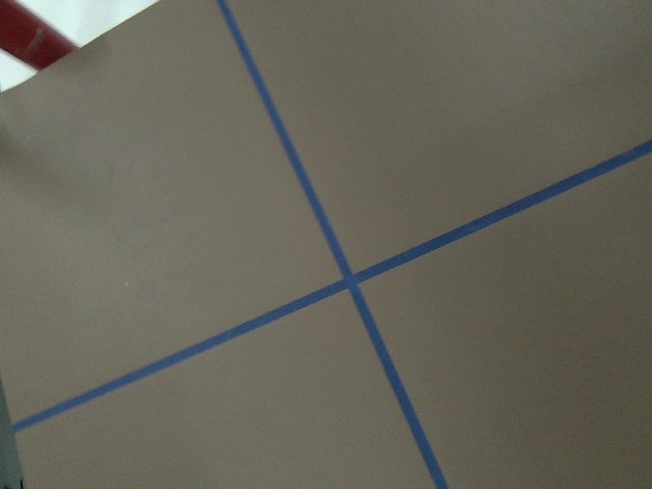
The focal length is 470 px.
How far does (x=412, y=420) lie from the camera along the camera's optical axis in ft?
1.345

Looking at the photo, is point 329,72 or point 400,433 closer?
point 400,433

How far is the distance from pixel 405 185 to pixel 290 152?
12.2 cm

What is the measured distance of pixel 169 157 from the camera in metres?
0.513

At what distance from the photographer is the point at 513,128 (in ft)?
1.414

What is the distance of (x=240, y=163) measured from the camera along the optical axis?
1.610ft

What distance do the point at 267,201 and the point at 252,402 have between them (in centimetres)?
19.5

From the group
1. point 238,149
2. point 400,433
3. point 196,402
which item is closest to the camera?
point 400,433

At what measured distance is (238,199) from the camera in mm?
484

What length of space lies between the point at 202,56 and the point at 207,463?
424 millimetres

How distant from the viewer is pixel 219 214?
48.6 centimetres

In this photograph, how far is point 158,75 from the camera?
0.535m

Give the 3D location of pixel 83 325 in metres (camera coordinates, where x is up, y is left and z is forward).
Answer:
(-0.083, 0.258, 0.502)

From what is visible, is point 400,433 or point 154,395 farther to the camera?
point 154,395

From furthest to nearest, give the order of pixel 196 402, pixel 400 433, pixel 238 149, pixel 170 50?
pixel 170 50, pixel 238 149, pixel 196 402, pixel 400 433

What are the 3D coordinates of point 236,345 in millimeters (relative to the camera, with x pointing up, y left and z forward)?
(-95, 87, 458)

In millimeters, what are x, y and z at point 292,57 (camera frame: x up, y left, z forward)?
(200, 35, 499)

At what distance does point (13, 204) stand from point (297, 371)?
0.394 meters

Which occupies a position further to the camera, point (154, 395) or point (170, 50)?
point (170, 50)

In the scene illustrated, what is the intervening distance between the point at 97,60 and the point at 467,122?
1.421 ft

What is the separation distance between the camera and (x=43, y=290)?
0.522m

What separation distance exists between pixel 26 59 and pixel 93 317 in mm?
344

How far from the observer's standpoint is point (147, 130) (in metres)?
0.526
